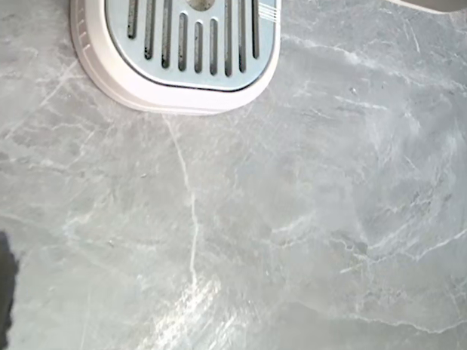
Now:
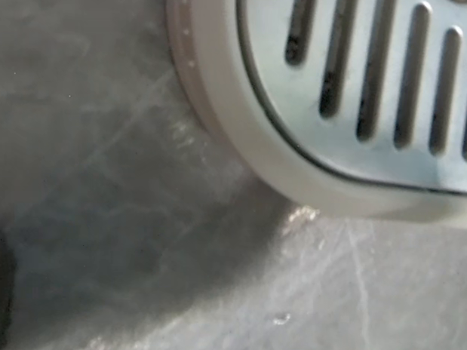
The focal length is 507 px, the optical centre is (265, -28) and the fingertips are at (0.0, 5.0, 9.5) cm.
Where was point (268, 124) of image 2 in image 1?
[124, 62]
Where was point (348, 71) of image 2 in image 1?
[155, 41]
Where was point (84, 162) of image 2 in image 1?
[40, 104]
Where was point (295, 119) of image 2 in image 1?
[135, 60]
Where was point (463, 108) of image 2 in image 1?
[208, 53]
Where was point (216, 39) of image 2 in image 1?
[98, 31]
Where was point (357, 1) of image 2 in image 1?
[155, 13]
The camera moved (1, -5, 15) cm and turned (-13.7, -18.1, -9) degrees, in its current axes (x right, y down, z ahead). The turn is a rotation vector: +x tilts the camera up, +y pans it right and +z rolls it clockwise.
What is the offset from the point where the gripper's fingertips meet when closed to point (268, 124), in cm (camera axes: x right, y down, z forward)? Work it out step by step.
Same point in image 1: (124, 62)
Lens distortion: small
Corrected for the turn = (124, 62) rotated by (13.7, 18.1, 9) degrees = (286, -71)
Disparity in y = -71 - 124 = -195 px
Pixels from centre = -71 - (-28) = -43 px
Depth = (focal length * move down - pixels from centre * move ahead) / disparity = (507 * (-5) - (-43) * 15) / (-195) = (-2535 - (-645)) / (-195) = -1890 / (-195) = 9.7 cm
Right of the camera: about 0.1 cm
Down from the camera: about 2.7 cm
Offset = (right, down, depth) - fingertips = (0.1, 2.7, 9.7) - (0.0, 5.0, 9.5) = (0.1, -2.3, 0.2) cm
Between the fingers? no
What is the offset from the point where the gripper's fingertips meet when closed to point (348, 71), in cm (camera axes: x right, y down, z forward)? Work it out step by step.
Same point in image 1: (155, 41)
Lens distortion: small
Corrected for the turn = (155, 41) rotated by (13.7, 18.1, 9) degrees = (317, -87)
Disparity in y = -87 - 71 = -158 px
Pixels from centre = -87 - (-28) = -59 px
Depth = (focal length * move down - pixels from centre * move ahead) / disparity = (507 * (-5) - (-59) * 15) / (-158) = (-2535 - (-885)) / (-158) = -1650 / (-158) = 10.4 cm
Right of the camera: about 1.7 cm
Down from the camera: about 1.9 cm
Offset = (right, down, depth) - fingertips = (1.7, 1.9, 10.4) - (0.0, 5.0, 9.5) = (1.7, -3.1, 0.9) cm
Between the fingers? no
